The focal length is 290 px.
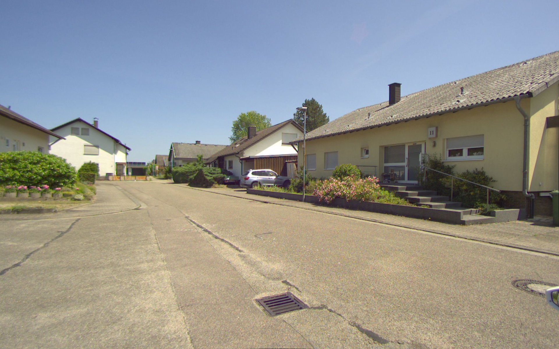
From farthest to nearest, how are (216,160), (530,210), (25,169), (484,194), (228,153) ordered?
(216,160), (228,153), (25,169), (530,210), (484,194)

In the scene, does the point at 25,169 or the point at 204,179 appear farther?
the point at 204,179

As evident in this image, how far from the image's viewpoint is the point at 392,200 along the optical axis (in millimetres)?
10963

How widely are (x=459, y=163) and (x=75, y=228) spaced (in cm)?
1371

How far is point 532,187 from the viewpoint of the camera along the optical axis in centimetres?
987

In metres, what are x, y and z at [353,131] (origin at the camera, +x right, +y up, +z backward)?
(4.51, 2.74, -18.08)

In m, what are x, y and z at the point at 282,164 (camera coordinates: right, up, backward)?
(0.11, 1.16, -27.43)

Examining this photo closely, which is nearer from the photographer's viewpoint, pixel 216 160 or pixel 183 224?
pixel 183 224

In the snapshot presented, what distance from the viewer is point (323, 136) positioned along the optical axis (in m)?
21.0

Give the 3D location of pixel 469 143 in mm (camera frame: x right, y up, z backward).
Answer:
(7762, 1328, -11830)

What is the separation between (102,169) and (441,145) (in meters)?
49.9

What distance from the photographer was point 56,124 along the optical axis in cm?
4354

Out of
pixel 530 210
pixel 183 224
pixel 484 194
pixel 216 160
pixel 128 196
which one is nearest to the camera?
pixel 183 224

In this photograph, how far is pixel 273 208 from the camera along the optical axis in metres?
11.4

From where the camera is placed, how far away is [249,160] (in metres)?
29.4

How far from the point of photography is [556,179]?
11033mm

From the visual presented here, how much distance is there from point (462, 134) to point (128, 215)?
43.5ft

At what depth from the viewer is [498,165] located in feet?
35.3

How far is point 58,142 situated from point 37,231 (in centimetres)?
4761

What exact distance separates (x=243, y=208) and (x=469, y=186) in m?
8.71

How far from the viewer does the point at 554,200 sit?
8.90 meters

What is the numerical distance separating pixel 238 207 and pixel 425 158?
8.85 metres

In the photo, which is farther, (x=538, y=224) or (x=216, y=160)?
(x=216, y=160)
